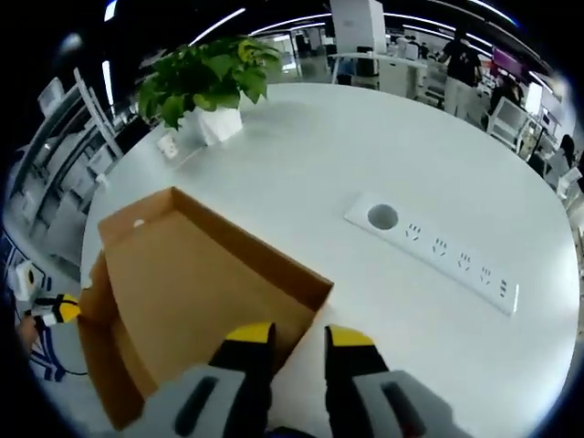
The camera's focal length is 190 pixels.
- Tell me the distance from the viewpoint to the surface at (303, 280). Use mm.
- Around 169 mm
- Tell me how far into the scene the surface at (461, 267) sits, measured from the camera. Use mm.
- Around 176 mm
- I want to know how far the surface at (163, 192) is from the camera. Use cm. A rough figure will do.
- Around 26 cm
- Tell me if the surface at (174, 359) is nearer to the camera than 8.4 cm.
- No
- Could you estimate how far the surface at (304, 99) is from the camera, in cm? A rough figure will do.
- Around 54 cm
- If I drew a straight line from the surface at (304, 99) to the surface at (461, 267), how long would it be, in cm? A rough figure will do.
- Around 65 cm
